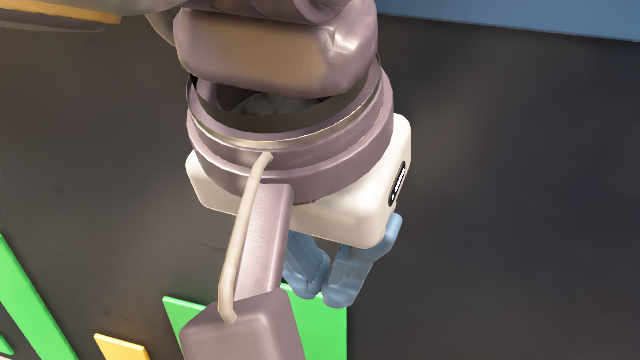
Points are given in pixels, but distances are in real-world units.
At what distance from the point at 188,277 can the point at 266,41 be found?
316 millimetres

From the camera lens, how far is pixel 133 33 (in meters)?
0.293

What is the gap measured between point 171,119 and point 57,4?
261 mm

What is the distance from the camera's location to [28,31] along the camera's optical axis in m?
0.315

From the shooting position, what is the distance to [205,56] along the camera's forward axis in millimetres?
166

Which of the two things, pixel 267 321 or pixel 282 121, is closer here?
pixel 267 321

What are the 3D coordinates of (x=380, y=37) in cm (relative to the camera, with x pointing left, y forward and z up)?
(-2.7, 25.3, 6.3)

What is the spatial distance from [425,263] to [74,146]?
0.238 metres

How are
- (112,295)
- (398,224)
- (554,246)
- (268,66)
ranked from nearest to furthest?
(268,66), (398,224), (554,246), (112,295)

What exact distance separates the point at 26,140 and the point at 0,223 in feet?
0.415

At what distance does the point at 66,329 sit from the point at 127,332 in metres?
0.085

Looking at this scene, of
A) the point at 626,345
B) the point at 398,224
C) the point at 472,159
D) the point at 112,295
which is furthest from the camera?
the point at 112,295

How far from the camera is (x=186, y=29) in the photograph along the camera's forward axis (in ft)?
0.542

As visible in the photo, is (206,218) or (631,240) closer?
(631,240)

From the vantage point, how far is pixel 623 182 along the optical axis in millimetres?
265

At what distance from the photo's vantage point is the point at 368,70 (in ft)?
0.574

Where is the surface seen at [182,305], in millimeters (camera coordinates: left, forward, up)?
(111, 456, -101)

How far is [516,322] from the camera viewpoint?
355 millimetres

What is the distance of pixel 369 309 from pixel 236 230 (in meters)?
0.273

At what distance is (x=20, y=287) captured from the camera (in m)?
0.525

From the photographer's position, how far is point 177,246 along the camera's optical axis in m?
0.413

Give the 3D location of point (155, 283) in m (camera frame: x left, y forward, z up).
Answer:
(0.133, 0.459, -0.084)
